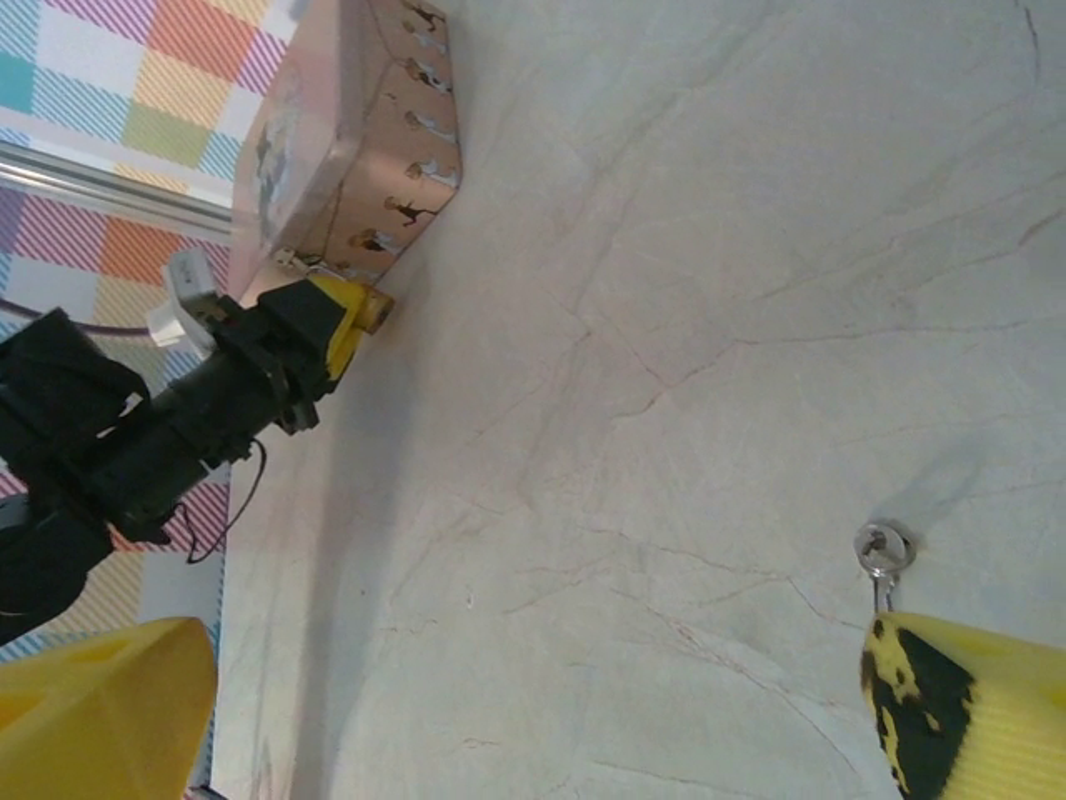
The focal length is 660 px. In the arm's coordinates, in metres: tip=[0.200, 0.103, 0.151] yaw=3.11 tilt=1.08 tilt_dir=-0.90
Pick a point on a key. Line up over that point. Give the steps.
Key: at (880, 554)
Spot straight below the gripper: (936, 613)
Offset right in the image: about -0.013 m
Offset up in the image: about 0.017 m
Image right, in the arm's axes = (cos(yaw), sin(yaw)) = (cos(3.11), sin(3.11)) = (-1.000, 0.032)
Image up, in the arm's axes = (-sin(yaw), cos(yaw)) = (-0.032, -1.000)
Move = offset right * image right + offset up * image up = -0.013 * (-1.000, 0.032) + 0.017 * (-0.032, -1.000) = (0.012, -0.017) m
New position = tip + move = (0.200, 0.103) + (0.012, -0.017) = (0.212, 0.086) m
Length of the move = sqrt(0.012^2 + (-0.017)^2) = 0.021 m
Lined up to begin with (within 0.02 m)? 0.021 >= 0.02, so no
